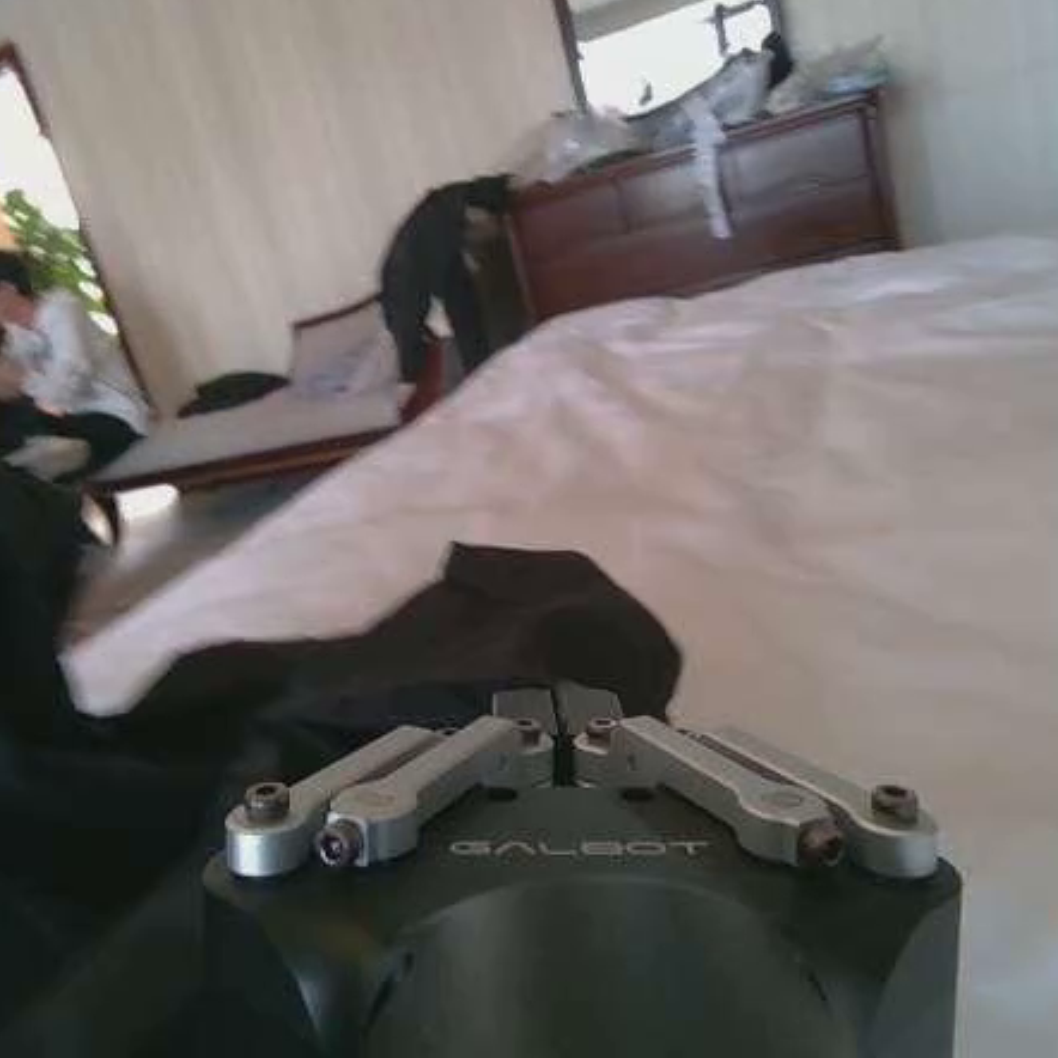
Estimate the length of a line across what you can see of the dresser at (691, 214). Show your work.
Real span ≈ 114.1 cm
Edges: (514, 255), (885, 170)
Span in pixels = √((885 − 514)² + (255 − 170)²) = 381 px
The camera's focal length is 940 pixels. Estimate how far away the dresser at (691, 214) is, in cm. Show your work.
Depth = focal length × real span / span in pixels = 940 × 114.1 / 381 = 281.5 cm
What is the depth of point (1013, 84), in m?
2.827
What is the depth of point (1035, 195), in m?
2.910
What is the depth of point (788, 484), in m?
0.557
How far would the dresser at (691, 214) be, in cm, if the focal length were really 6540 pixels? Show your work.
Depth = focal length × real span / span in pixels = 6540 × 114.1 / 381 = 1958.6 cm
